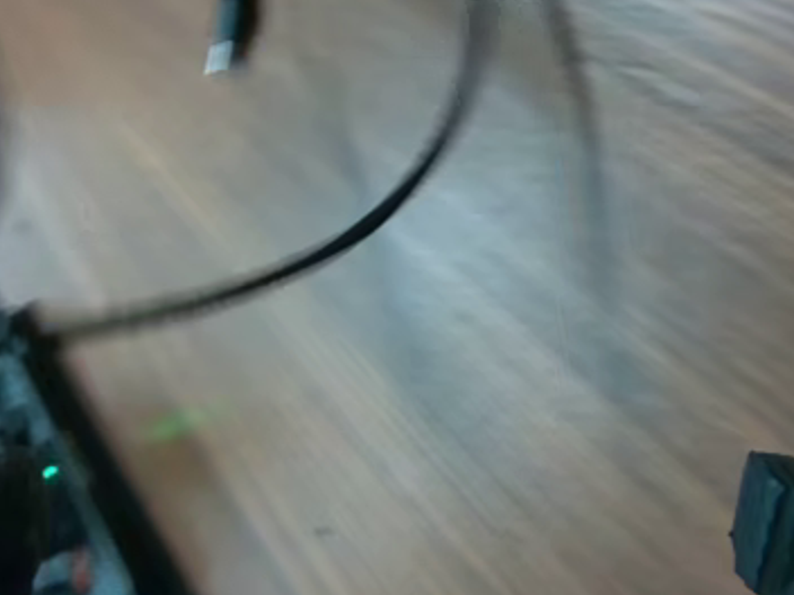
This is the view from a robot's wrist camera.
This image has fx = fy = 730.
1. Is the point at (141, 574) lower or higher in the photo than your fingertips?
lower
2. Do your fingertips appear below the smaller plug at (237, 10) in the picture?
yes
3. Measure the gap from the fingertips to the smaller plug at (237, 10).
0.189 metres
